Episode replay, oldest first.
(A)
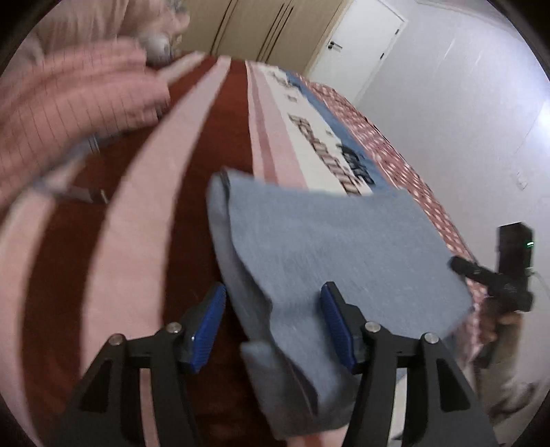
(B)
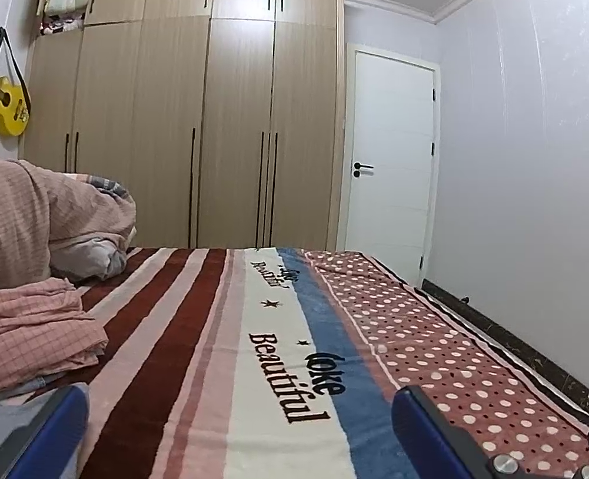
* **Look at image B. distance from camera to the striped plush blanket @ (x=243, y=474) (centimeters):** 30.8
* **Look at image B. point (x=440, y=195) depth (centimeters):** 299.1
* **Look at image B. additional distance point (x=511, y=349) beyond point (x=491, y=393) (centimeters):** 142.3
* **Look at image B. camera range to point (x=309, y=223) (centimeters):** 233.2
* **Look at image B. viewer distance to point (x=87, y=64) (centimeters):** 190.1
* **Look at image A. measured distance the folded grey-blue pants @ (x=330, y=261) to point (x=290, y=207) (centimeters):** 5.9
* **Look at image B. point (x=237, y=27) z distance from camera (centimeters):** 203.5
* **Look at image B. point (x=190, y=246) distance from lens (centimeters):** 221.4
